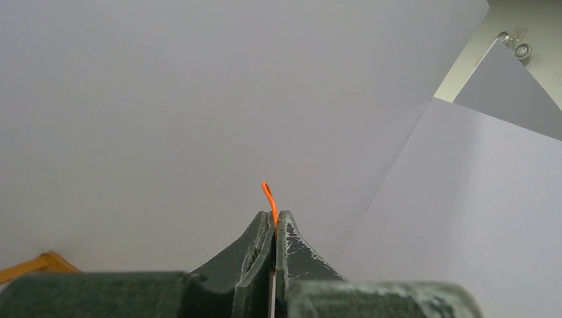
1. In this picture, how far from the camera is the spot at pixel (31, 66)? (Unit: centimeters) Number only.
45.8
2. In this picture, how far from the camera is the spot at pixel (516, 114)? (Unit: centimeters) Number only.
125.2
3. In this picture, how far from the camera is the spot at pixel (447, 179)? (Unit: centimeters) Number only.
82.7
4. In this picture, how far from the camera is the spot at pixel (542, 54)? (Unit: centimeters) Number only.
228.1
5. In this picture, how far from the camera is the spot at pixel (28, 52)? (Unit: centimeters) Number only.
45.1
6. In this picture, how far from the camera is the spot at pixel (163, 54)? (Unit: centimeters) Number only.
53.2
